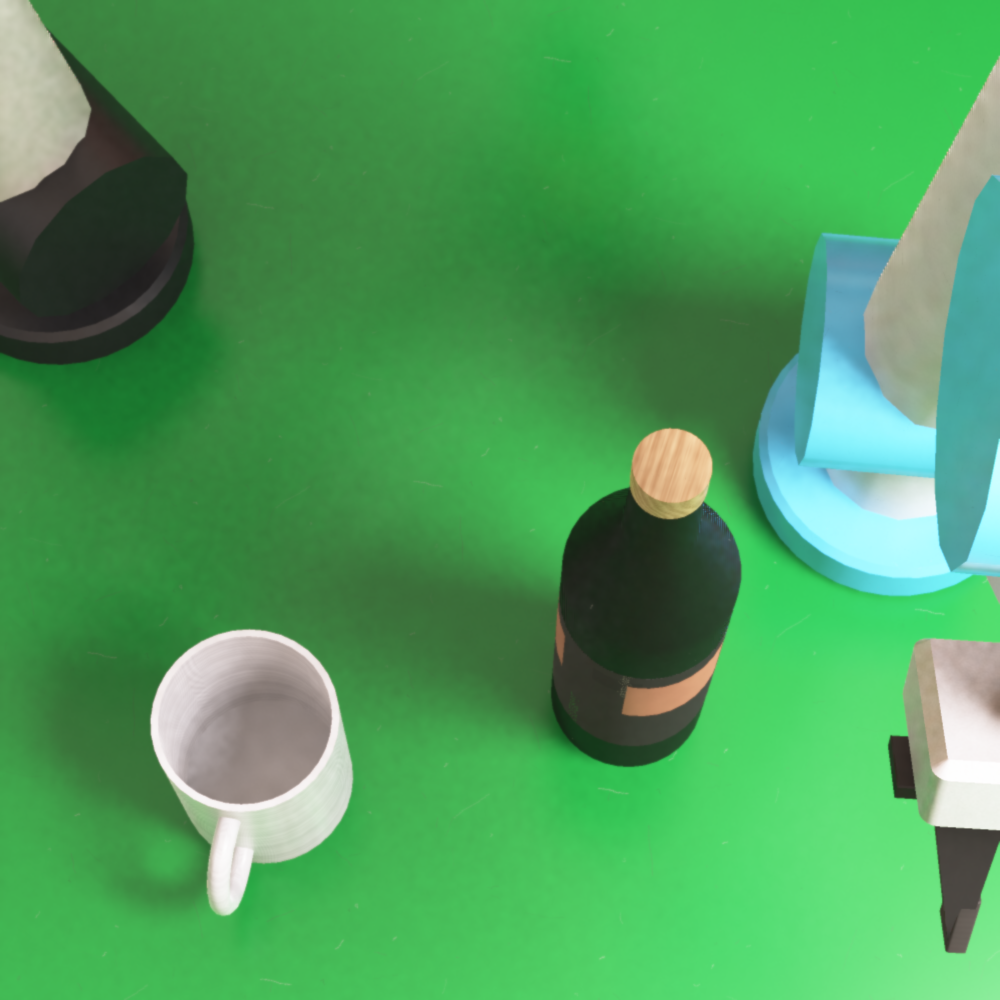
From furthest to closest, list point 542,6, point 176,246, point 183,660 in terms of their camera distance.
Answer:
1. point 542,6
2. point 176,246
3. point 183,660

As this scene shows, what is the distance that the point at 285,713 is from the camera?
111.3 centimetres

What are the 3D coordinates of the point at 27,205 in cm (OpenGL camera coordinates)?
(-22.4, 13.9, -106.3)

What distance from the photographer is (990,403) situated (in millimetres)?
579

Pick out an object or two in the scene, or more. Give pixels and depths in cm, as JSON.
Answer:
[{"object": "mug", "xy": [252, 750], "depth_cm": 110.7}]

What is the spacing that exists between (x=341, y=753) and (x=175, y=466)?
212mm

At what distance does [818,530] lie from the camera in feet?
3.664

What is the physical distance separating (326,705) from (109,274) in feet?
0.828

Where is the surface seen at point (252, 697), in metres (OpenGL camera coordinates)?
(-0.122, -0.098, -1.109)

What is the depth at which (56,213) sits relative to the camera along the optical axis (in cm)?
105.8

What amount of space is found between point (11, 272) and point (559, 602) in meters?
0.318

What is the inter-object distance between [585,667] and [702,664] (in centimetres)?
5.2

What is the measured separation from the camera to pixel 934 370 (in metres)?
0.919

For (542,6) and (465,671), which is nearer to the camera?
(465,671)

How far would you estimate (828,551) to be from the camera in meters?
1.115

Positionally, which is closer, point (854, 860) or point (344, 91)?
point (854, 860)

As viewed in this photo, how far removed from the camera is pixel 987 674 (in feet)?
2.297

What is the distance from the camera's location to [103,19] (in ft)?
4.147
